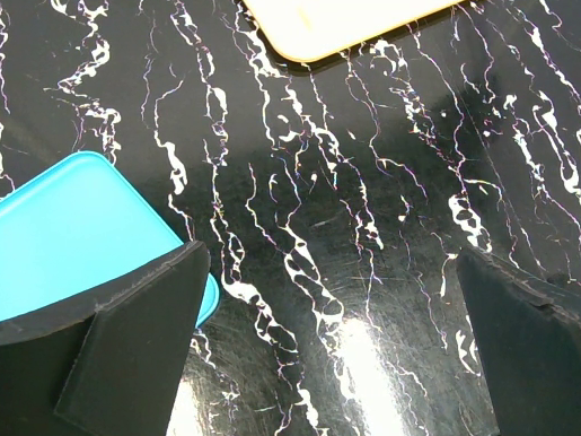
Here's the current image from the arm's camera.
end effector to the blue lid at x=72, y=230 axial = 5 inches
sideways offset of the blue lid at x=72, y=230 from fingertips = Left 9 inches
